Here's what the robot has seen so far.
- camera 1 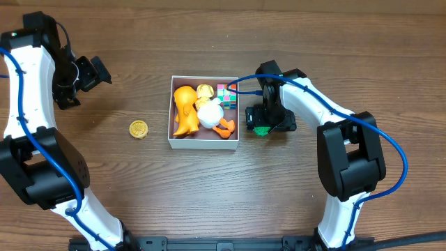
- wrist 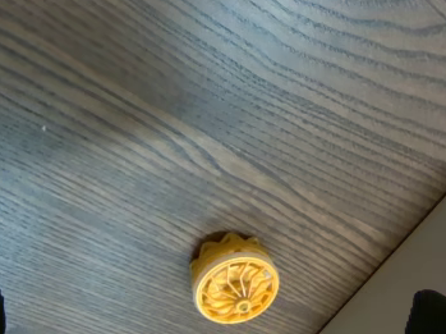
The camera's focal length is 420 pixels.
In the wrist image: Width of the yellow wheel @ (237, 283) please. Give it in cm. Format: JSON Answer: {"value_cm": 5.2}
